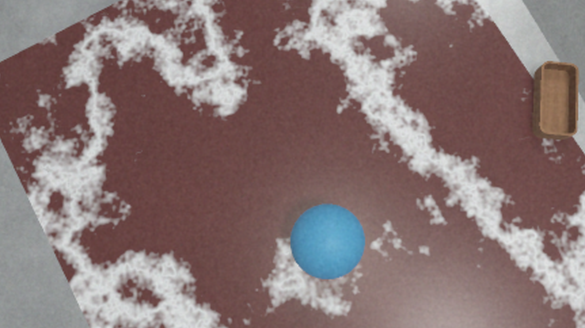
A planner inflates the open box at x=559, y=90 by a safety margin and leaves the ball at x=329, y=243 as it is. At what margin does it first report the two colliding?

approx. 17.1 centimetres

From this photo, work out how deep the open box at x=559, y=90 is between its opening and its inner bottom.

approx. 1.1 centimetres

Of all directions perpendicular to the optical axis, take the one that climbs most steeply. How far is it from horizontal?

approx. 13°

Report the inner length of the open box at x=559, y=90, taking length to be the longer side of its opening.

approx. 6.0 centimetres

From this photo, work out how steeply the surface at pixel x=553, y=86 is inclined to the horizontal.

approx. 0°

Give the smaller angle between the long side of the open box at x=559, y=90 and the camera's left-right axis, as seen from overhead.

approx. 83°

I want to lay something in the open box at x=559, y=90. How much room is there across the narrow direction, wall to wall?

approx. 2.7 centimetres

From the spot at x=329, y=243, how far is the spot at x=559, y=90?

approx. 24.5 centimetres

